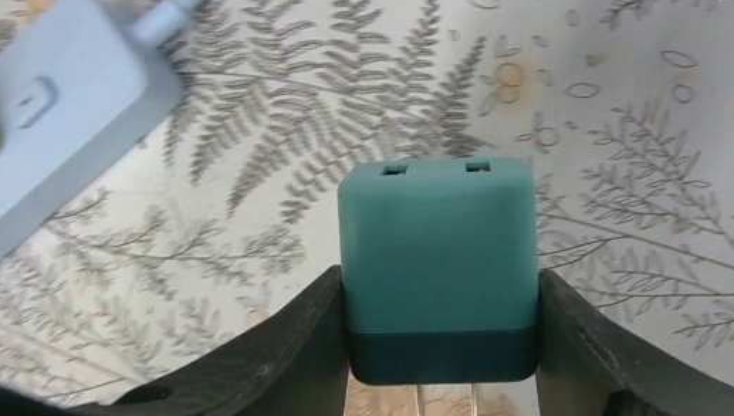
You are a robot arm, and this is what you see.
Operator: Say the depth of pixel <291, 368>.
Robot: 3.5 inches or so.
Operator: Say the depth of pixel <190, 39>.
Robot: 9.2 inches or so.
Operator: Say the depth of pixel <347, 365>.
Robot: 5.2 inches or so.
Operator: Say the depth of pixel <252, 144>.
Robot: 9.0 inches or so.
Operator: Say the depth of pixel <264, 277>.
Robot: 9.0 inches or so.
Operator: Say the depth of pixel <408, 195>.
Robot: 4.7 inches or so.
